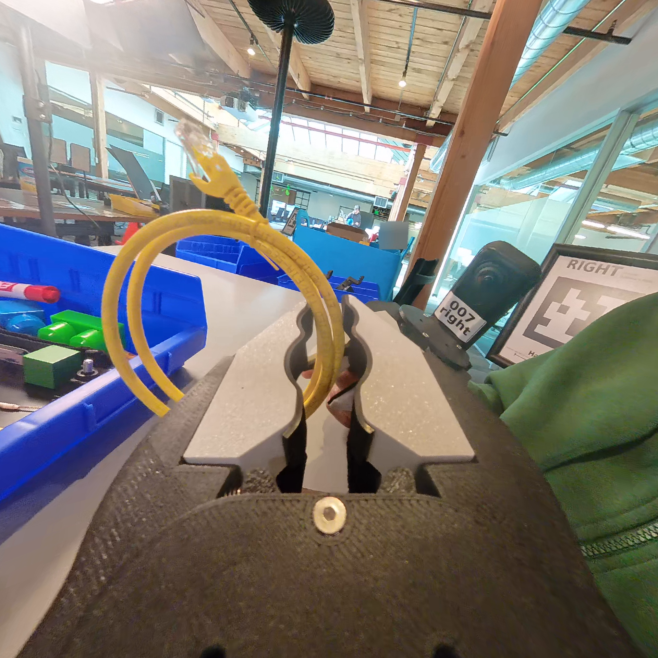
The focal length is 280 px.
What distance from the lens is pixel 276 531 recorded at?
0.158ft

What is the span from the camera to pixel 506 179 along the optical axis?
4.536 meters

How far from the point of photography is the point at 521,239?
3.792 m

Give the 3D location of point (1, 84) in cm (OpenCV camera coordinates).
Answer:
(-541.4, -404.4, 455.9)

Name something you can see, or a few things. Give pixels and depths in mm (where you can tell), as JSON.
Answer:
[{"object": "framed marker board", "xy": [569, 302], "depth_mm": 597}, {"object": "white table", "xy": [242, 295], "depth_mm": 589}, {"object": "coiled yellow network cable", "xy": [112, 313]}]

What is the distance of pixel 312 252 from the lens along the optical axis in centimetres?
95.7

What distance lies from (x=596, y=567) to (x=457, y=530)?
22.8 centimetres

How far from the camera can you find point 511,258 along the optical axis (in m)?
0.195

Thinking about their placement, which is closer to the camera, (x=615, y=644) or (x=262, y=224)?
(x=615, y=644)

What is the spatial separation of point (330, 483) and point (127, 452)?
15.3 cm

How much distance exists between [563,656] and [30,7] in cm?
90.5

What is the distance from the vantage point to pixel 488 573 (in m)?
0.043

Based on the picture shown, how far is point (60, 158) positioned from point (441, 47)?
543.1cm

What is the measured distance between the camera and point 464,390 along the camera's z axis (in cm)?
8.1

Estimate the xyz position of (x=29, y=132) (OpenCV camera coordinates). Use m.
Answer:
(-0.585, -0.385, 0.540)

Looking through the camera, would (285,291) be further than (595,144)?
No

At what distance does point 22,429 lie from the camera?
14.5cm

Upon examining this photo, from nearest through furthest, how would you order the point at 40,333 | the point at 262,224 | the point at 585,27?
the point at 262,224, the point at 40,333, the point at 585,27
